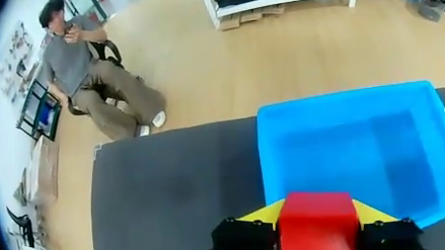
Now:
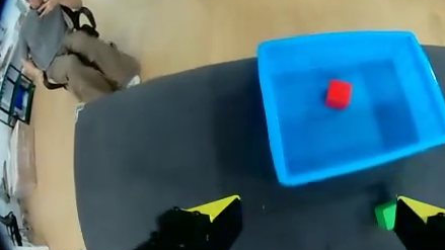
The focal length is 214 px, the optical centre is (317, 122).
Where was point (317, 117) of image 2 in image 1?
[326, 182]
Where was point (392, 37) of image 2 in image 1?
[407, 89]
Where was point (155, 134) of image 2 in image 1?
[166, 187]
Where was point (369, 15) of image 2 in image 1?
[392, 50]
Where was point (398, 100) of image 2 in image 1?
[417, 157]
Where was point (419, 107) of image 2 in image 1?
[439, 165]
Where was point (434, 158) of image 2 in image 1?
out of view
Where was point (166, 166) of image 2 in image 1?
[176, 219]
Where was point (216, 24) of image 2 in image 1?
[240, 64]
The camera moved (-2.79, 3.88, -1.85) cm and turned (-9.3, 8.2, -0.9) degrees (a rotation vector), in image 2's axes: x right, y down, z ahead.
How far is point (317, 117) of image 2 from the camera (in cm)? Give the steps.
Same point in image 1: (326, 182)
Lens distortion: small
With the camera's turn undone = (326, 182) rotated by (9.3, -8.2, 0.9) degrees = (295, 146)
Disparity in y = 146 - 117 = 29 px
Pixels from centre = 146 - 122 = 24 px
Depth = (focal length * move down - pixels from centre * move ahead) / disparity = (214 * 3.88 - 24 * (-1.85)) / 29 = (830.32 - (-44.4)) / 29 = 874.72 / 29 = 30.2 cm
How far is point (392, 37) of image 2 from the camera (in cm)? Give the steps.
Same point in image 1: (407, 89)
Lens distortion: too large to triangulate
Estimated depth ≈ 27.3 cm
